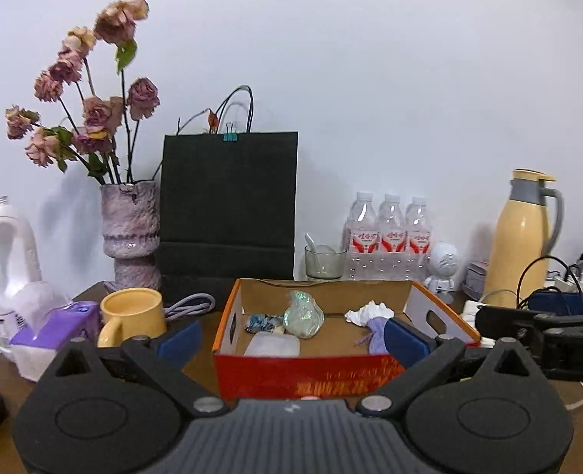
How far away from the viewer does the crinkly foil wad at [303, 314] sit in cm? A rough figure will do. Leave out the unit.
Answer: 42
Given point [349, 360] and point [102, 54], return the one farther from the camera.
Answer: point [102, 54]
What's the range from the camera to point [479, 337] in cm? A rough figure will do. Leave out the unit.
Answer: 30
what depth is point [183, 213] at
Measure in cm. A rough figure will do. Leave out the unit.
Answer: 49
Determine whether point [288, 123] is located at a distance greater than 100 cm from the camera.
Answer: No
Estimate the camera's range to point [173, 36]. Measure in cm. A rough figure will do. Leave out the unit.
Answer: 51
